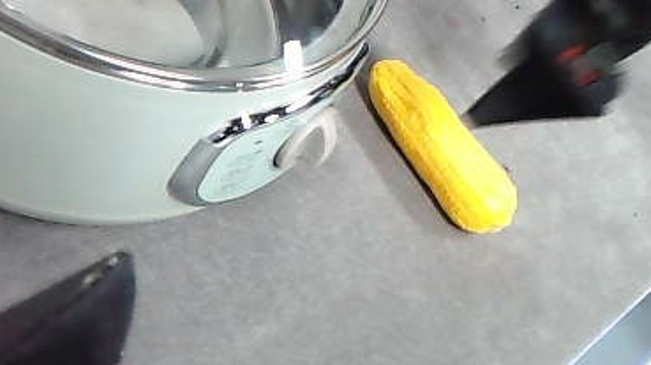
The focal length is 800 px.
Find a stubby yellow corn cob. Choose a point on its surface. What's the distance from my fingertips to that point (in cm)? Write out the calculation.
Where the fingertips would meet: at (404, 273), depth ≈ 13.3 cm
Stubby yellow corn cob: at (471, 186), depth ≈ 50.2 cm
Forward = object depth − fingertip depth = 50.2 − 13.3 = 36.9 cm
Right of the fingertips ≈ 4.2 cm
Down from the fingertips ≈ 2.0 cm
Straight-line distance = √(forward² + right² + down²) = √(36.9² + 4.2² + 2.0²) = 37.2 cm
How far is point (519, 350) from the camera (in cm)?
49.1
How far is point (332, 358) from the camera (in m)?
0.423
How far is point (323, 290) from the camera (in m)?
0.444
